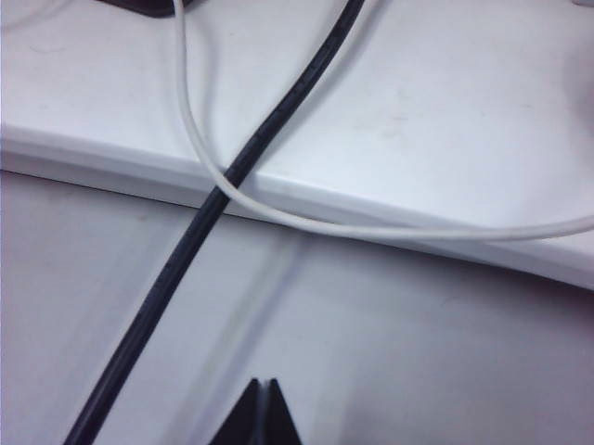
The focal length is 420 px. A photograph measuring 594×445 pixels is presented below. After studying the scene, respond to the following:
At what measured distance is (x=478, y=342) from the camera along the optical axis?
15.0 cm

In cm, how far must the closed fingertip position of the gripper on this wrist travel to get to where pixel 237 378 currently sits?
5.5

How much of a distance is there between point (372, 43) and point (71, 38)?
0.14m

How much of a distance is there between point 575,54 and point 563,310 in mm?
110

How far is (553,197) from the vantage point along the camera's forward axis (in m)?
0.14

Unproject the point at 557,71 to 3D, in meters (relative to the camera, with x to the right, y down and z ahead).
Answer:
(0.105, -0.062, 0.174)

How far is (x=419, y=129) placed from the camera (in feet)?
0.51

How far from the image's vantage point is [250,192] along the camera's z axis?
14.7 centimetres

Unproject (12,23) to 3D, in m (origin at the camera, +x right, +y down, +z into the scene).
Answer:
(-0.143, -0.097, 0.206)

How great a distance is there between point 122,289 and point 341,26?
13.7 centimetres

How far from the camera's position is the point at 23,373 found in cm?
14.9

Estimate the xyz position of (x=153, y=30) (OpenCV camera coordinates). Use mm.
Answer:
(-70, -90, 199)

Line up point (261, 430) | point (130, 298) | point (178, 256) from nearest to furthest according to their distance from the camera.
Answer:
point (261, 430) < point (178, 256) < point (130, 298)

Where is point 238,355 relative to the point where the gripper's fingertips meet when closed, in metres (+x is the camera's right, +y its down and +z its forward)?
(-0.014, 0.011, 0.055)

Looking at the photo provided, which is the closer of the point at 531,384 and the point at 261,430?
the point at 261,430

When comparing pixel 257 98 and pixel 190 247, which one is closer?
pixel 190 247

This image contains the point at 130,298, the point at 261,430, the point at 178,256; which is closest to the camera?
the point at 261,430

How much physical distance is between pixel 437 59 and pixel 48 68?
0.17 metres

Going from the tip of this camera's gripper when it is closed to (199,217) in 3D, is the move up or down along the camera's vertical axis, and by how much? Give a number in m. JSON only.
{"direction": "up", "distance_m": 0.038}

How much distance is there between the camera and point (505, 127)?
0.510 feet

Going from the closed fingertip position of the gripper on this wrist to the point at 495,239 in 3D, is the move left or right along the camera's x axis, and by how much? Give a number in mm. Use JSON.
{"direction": "right", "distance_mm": 68}

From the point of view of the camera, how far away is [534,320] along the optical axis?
0.15 meters

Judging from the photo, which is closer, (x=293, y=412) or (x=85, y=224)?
(x=293, y=412)

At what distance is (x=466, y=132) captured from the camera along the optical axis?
15.4 cm

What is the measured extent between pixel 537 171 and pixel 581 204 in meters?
0.02

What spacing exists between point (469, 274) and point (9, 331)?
17.6 centimetres

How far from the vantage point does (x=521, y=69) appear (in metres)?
0.18
